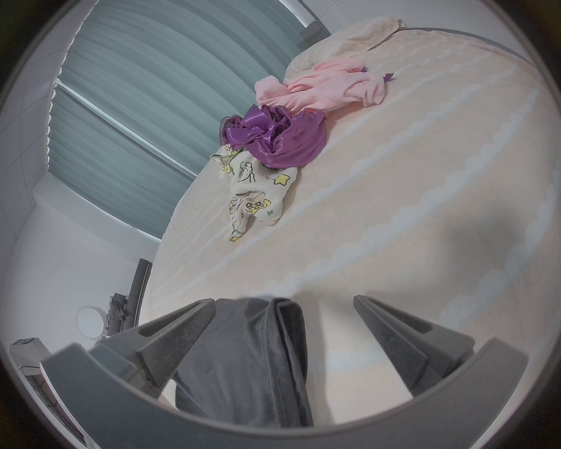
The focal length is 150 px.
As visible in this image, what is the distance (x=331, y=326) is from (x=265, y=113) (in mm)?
262

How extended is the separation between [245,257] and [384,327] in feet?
0.607

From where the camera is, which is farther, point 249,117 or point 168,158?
point 168,158

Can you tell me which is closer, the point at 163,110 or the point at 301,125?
the point at 301,125

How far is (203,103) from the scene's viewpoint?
1.014 meters

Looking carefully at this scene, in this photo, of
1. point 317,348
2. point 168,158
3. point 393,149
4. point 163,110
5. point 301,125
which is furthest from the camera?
point 168,158

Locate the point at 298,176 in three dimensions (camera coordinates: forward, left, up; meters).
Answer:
(0.212, -0.027, 0.070)

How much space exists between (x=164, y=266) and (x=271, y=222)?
716 millimetres

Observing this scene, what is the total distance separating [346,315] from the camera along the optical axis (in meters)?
0.098

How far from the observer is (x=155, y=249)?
6.751 ft

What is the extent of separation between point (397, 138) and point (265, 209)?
0.178m

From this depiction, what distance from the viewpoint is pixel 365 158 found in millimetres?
147

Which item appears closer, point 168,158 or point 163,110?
point 163,110

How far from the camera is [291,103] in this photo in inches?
8.16

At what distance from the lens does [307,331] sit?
111 millimetres

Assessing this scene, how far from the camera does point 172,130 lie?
43.88 inches

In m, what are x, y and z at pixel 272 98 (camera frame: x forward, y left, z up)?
(0.219, 0.014, 0.221)

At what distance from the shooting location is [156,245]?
6.860ft

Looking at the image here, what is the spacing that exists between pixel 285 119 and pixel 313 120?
1.85 inches

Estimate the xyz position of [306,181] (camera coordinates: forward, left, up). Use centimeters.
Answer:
(19.5, -3.5, 5.7)

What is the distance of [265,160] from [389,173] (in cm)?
16.0

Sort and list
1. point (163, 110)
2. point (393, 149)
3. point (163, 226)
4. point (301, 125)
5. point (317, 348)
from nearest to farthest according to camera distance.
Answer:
1. point (317, 348)
2. point (393, 149)
3. point (301, 125)
4. point (163, 110)
5. point (163, 226)

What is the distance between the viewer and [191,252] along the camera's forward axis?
396mm
